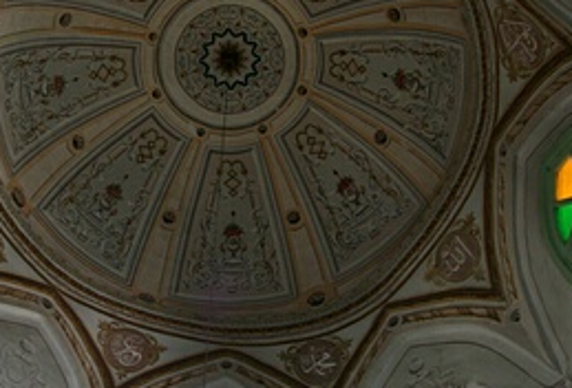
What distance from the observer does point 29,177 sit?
38.1 ft

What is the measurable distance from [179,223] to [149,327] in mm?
1557

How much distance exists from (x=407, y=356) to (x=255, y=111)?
389 centimetres

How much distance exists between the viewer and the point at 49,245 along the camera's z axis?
11.4m

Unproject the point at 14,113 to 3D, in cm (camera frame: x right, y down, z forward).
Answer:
(-311, -92, 1141)

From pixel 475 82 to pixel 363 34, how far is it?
1.86m

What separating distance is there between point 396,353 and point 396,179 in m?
2.28

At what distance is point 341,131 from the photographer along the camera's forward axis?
1262cm

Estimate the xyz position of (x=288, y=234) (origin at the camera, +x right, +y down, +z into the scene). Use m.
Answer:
(0.02, 0.50, 12.60)

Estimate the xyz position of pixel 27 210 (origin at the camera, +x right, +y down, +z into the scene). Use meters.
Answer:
(-2.95, 0.19, 11.43)

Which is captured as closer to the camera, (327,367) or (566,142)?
(566,142)

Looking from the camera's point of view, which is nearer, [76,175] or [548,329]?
[548,329]

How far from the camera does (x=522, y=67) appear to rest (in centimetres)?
1013

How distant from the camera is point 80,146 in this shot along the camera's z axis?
12257 mm

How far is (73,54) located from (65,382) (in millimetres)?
3999

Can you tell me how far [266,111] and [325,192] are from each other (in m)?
1.31

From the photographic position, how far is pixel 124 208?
487 inches

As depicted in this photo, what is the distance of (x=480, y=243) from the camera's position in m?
10.6

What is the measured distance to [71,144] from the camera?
12188 mm

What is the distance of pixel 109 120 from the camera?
41.1 ft
